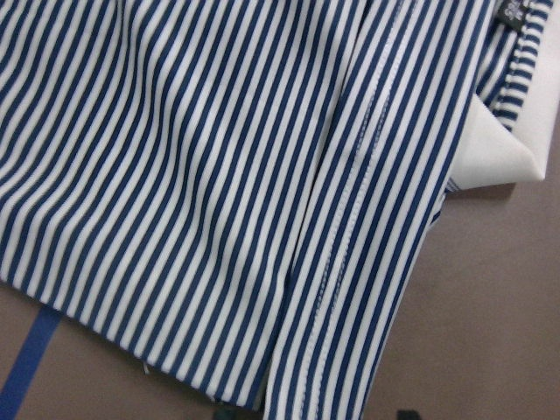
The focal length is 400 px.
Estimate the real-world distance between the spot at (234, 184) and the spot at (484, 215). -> About 11.4 cm apart.
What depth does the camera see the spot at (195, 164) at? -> Close to 16.9 cm.
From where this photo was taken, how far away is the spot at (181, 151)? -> Depth: 17.1 cm.
